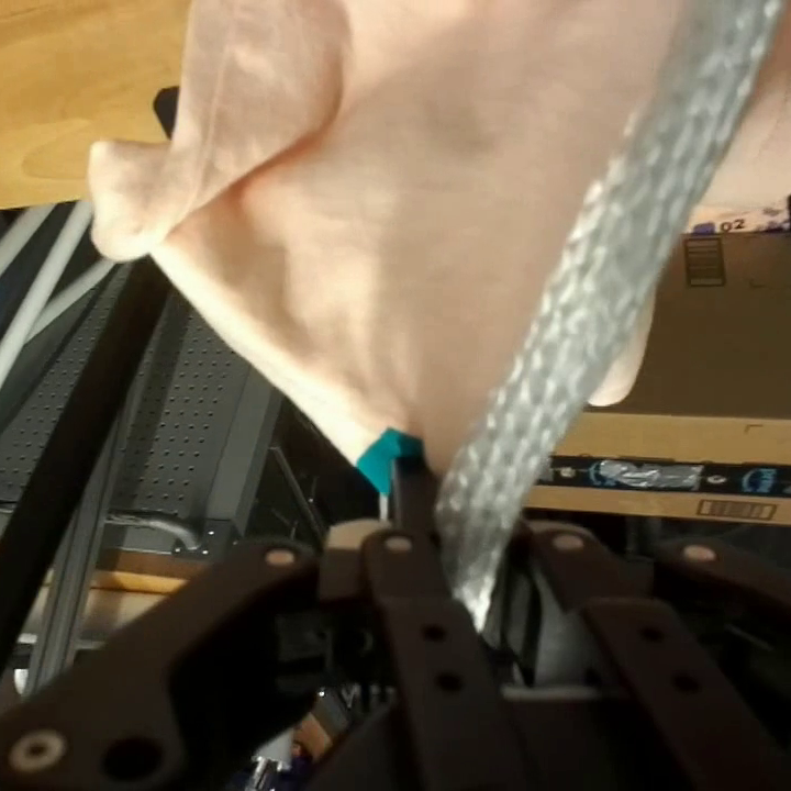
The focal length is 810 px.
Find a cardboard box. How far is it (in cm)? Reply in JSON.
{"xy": [711, 448], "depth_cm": 82.0}
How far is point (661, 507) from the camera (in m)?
0.918
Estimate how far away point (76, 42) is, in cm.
53.4
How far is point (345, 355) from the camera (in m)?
0.171
